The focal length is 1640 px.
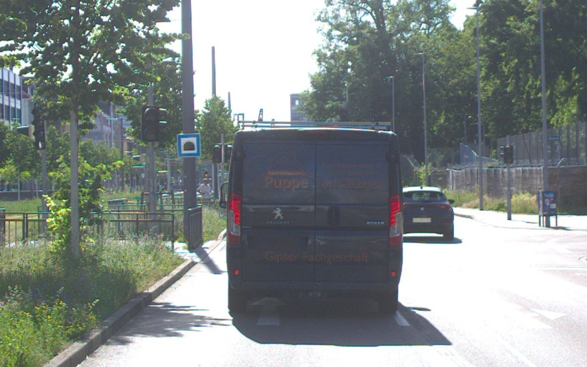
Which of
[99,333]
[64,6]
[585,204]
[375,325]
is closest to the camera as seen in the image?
[99,333]

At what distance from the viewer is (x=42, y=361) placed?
1237cm

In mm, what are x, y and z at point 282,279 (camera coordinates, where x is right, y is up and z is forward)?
(-120, -1055, 18206)

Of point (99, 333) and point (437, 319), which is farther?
point (437, 319)

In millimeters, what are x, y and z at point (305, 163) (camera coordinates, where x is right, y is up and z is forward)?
(129, 219, 18232)

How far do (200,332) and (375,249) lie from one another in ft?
7.97

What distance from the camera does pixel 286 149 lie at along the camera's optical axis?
18205 millimetres

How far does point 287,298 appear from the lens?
1905cm

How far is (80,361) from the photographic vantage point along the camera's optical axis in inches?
517

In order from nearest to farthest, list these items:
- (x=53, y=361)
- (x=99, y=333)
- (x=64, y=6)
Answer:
(x=53, y=361), (x=99, y=333), (x=64, y=6)

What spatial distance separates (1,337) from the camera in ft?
43.9

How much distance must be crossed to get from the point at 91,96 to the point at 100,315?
1108cm

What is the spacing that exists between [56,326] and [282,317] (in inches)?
182

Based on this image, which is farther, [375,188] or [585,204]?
[585,204]

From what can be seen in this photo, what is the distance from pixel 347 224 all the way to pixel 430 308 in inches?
110

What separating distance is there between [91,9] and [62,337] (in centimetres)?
1244

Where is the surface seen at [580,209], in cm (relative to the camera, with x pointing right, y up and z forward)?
(1228, -110, 7035)

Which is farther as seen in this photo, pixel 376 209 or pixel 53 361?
pixel 376 209

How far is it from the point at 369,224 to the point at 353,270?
529 millimetres

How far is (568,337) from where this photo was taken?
55.3 feet

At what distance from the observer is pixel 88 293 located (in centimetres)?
1734

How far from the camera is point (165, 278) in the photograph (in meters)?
23.1

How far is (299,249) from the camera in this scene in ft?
59.8
